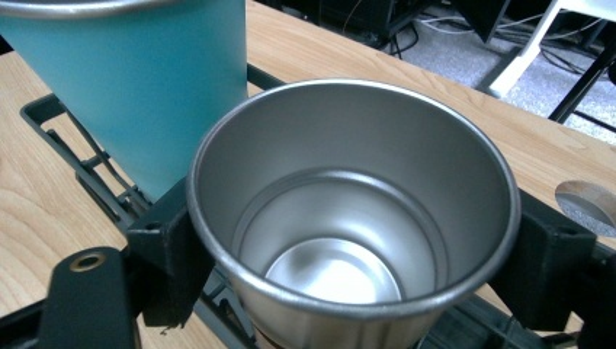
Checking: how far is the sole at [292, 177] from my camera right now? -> Not visible.
Can you tell how far the steel cup at [349, 218] is from the camera? -> 0.129 meters.
Locate a teal cup and estimate the distance from the camera (m). -> [137, 80], 0.093 meters
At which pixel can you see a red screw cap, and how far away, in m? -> Not found.
